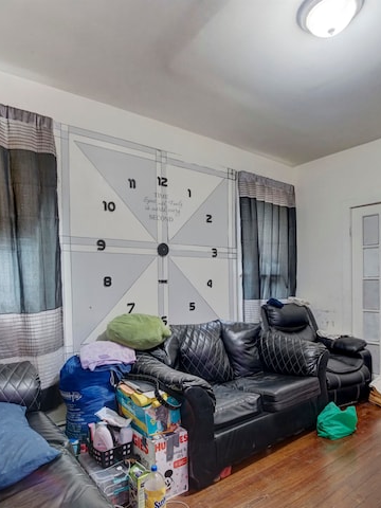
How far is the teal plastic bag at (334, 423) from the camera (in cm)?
258.2
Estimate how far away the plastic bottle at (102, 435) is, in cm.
189.4
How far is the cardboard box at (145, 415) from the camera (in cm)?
191.3
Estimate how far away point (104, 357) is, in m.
2.240
